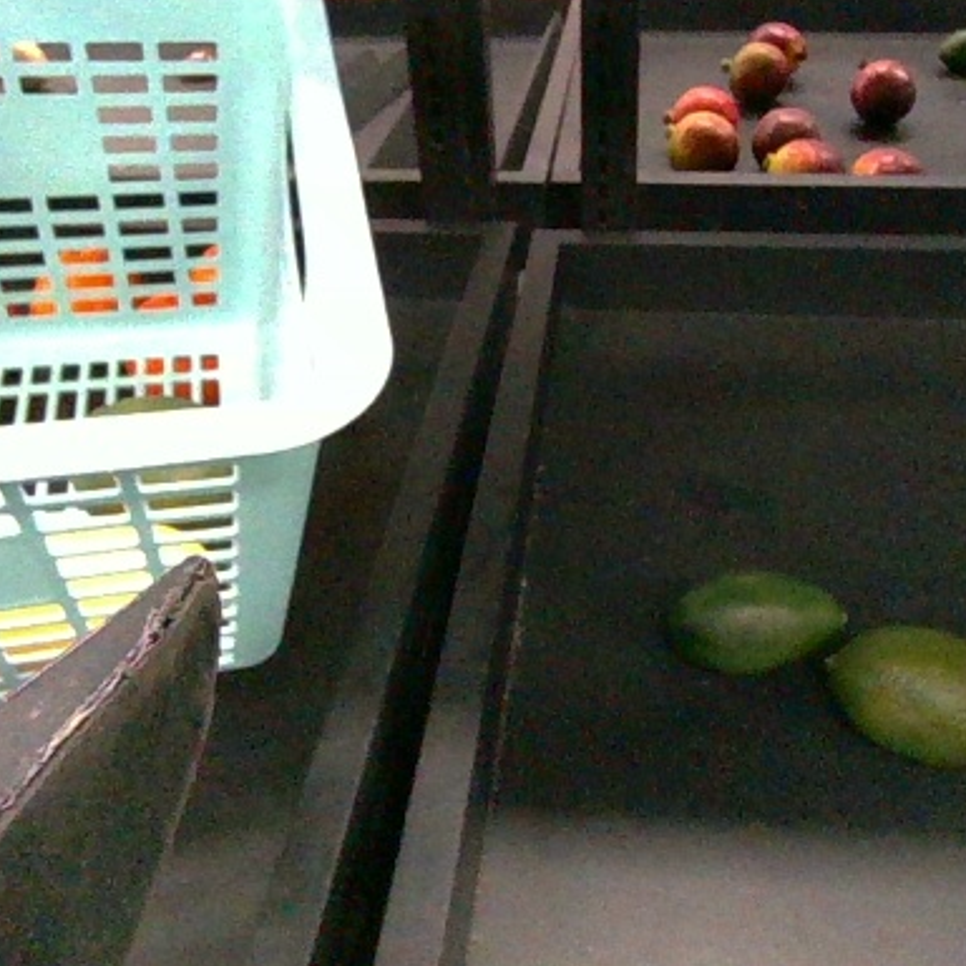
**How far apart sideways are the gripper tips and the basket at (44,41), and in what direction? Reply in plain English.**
Maybe 8.9 inches left.

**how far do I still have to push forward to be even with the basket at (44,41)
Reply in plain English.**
14.5 inches from the fingertips.

